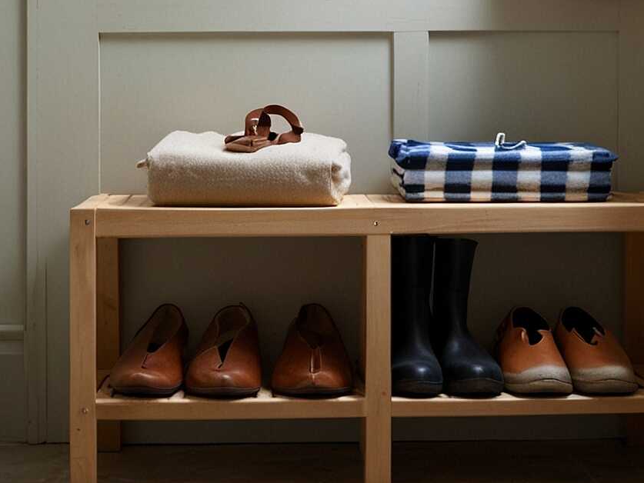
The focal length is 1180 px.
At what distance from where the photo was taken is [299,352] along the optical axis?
2.03m

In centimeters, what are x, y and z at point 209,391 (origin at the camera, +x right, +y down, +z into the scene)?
(-18, 24, 195)

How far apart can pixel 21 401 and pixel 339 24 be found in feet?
3.11

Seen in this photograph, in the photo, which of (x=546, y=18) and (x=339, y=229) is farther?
(x=546, y=18)

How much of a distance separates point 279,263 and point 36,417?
553 millimetres

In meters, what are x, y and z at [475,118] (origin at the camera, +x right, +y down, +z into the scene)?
(0.30, -0.24, 2.28)

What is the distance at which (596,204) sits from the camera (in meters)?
1.96

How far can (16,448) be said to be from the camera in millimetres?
2272

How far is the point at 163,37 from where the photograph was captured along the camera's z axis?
2248 mm

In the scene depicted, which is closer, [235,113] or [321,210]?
[321,210]

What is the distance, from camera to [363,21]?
2.24 m

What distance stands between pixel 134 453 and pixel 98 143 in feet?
1.93

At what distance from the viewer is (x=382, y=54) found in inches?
88.8

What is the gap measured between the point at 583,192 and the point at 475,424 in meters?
0.57

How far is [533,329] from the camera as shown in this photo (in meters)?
2.09

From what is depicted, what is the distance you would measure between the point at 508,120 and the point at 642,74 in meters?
0.28

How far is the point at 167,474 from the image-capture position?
2097mm

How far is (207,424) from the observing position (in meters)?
2.31

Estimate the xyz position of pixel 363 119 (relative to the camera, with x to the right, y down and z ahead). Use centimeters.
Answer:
(8, -24, 227)

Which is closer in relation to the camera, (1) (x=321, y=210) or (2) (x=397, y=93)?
(1) (x=321, y=210)

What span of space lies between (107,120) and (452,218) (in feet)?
2.40
